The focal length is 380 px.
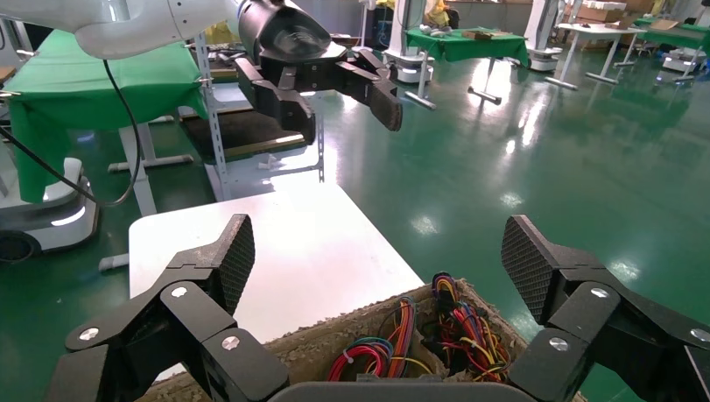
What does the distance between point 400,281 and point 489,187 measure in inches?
79.83

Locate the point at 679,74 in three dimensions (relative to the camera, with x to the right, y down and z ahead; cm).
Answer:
(491.4, -190.9, 575.4)

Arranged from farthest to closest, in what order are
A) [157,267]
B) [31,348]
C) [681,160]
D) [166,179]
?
[681,160] → [166,179] → [31,348] → [157,267]

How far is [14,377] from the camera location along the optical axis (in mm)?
1281

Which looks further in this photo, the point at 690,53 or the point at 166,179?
the point at 690,53

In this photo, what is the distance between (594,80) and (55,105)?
19.815 feet

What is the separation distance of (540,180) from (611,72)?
419.6 cm

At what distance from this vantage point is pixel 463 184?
270.8 centimetres

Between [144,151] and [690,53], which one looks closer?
[144,151]

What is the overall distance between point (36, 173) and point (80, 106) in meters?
0.277

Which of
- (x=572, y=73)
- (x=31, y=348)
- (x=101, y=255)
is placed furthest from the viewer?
(x=572, y=73)

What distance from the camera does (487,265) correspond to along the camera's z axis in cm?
200.4

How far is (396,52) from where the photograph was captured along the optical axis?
4.511 meters

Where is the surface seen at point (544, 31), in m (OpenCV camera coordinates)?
(2.810, -2.514, 5.625)

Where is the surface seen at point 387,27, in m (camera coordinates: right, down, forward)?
(0.490, -2.624, 5.770)

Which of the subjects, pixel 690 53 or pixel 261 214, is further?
pixel 690 53

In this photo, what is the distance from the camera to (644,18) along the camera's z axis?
6434mm

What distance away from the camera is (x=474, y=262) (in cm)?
202.6

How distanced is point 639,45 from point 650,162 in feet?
16.110

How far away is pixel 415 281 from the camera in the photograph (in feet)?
2.812

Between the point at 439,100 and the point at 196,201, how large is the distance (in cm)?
294.2

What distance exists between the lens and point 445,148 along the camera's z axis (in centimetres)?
317.1

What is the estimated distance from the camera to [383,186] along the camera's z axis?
262.6 centimetres
